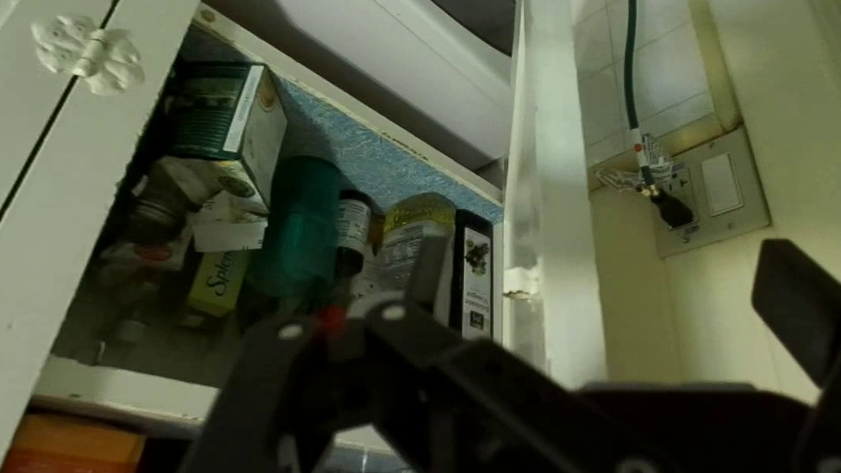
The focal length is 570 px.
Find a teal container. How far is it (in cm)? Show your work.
Position in the image: (293, 265)
Opposite edges: (285, 298), (322, 159)
Apparent size = √((322 − 285)² + (298 − 159)²) = 144 px
Real size ≈ 16.2 cm
Distance from the camera = focal length × real size ÷ apparent size = 570 × 16.2 ÷ 144 = 64.1 cm
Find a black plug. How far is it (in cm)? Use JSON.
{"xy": [676, 214], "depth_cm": 57.8}
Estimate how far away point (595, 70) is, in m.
0.750
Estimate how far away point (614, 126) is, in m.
0.690
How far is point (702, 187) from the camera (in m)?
0.595
